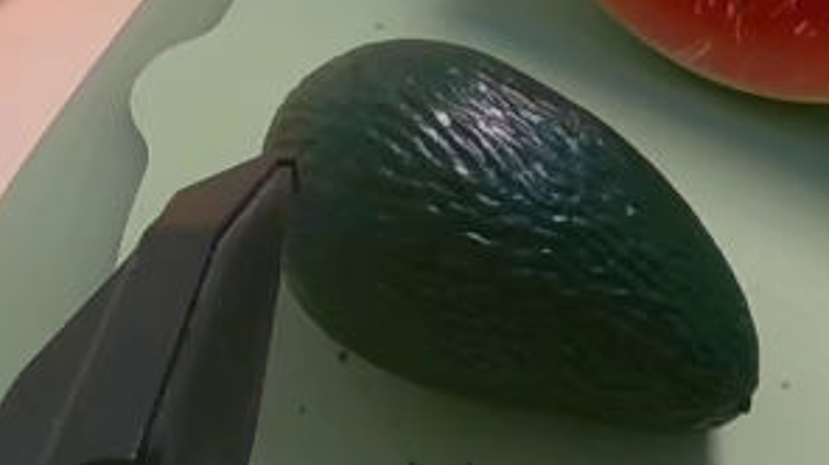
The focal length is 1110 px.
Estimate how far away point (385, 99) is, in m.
0.170
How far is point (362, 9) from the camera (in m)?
0.269
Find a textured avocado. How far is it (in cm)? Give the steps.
Location: (508, 231)
Edges: (271, 129), (757, 372)
Span in pixels = sqrt((757 - 271)^2 + (372 - 129)^2) = 543 px
Actual span: about 8.6 cm
Distance = focal length * actual span / span in pixels = 1110 * 8.6 / 543 = 17.6 cm
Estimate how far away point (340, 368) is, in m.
0.202
